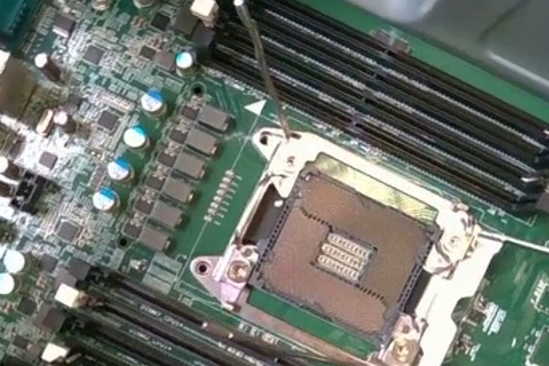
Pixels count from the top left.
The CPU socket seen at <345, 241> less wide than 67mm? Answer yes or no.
no
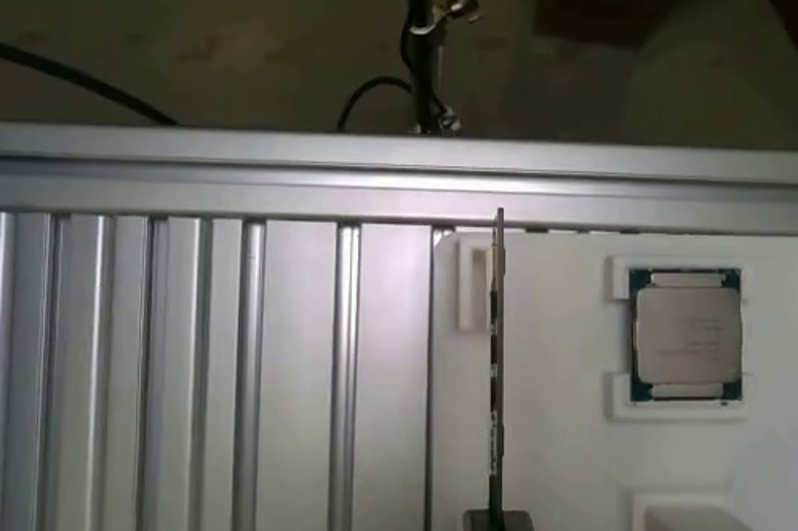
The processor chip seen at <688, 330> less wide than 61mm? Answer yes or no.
yes
